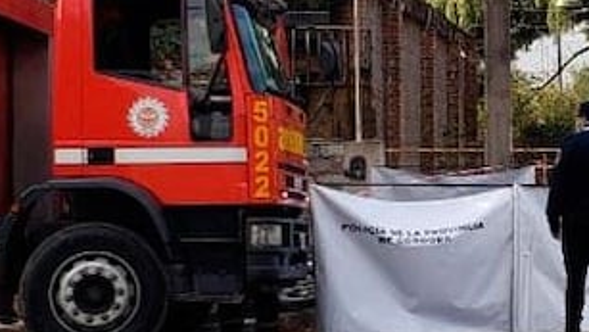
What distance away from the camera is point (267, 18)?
10982 millimetres

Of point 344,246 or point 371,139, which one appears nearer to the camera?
point 344,246

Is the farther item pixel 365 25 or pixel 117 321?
pixel 365 25

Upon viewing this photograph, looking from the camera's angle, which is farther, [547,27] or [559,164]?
[547,27]

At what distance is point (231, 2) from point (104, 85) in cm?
107

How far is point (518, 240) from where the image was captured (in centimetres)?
1179

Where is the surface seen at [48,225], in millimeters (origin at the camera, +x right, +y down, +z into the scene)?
(-1775, 430, 10462)

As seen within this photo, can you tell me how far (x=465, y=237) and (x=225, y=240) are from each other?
2345 mm

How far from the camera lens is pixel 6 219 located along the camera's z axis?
10.4m

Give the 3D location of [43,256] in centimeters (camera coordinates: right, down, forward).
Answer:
(-178, 64, 1024)

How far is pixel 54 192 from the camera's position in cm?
1034

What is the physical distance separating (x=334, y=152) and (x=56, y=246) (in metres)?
4.67

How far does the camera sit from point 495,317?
1180 cm

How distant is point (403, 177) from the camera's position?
47.3ft

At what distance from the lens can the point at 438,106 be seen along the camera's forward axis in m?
26.1

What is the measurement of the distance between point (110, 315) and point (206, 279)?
2.39 feet

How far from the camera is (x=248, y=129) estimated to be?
33.6 ft

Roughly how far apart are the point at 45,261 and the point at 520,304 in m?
3.94

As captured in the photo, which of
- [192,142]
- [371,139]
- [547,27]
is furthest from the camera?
[547,27]

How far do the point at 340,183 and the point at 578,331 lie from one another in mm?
3221

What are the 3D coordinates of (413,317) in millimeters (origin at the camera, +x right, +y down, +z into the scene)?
(950, 1213, 11742)

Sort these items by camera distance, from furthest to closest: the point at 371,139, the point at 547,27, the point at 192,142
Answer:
the point at 547,27 → the point at 371,139 → the point at 192,142

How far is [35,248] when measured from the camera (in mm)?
10461
